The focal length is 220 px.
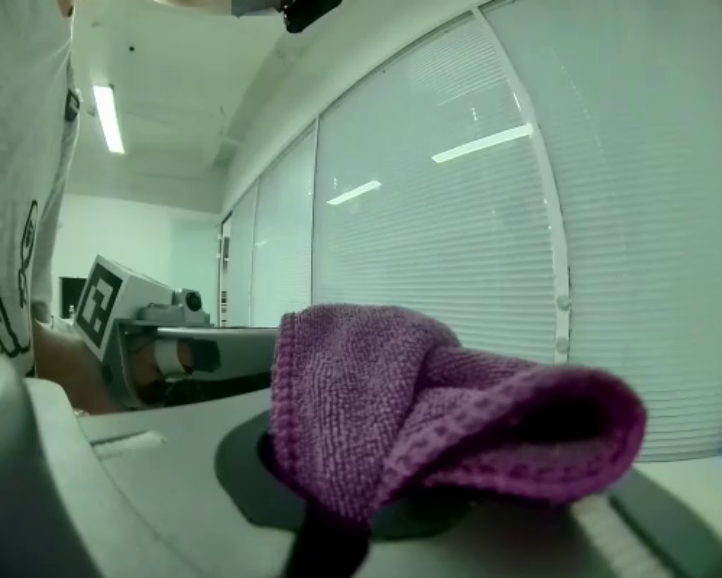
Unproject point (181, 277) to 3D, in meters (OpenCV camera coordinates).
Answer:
(-2.999, -0.130, 3.069)

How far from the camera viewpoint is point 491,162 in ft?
1.839

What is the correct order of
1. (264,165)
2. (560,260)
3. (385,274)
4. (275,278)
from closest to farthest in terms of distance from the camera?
(560,260) < (385,274) < (275,278) < (264,165)

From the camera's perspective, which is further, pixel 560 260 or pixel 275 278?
pixel 275 278

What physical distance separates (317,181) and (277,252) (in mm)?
663

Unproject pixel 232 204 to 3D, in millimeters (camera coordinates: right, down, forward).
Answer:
(-1908, -1202, 2805)

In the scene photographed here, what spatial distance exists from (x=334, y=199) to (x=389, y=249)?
1.575 feet

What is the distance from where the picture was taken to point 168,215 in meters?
2.853

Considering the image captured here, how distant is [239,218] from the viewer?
8.368 ft

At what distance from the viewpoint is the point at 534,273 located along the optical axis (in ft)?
1.665

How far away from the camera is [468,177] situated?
61.9cm

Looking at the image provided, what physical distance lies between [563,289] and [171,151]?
191.44 inches

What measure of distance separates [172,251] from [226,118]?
228.3cm

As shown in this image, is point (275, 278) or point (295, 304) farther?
point (275, 278)

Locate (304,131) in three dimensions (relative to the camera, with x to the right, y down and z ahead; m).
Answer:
(-0.432, -1.178, 1.373)

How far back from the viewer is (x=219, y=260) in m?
3.518

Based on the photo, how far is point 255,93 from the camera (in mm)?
1896

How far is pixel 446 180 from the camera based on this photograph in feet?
2.217

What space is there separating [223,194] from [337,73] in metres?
3.389

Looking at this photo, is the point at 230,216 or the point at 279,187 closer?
the point at 279,187

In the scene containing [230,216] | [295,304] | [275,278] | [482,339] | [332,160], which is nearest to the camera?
[482,339]

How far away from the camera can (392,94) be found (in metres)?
0.806

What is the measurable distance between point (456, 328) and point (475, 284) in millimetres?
154
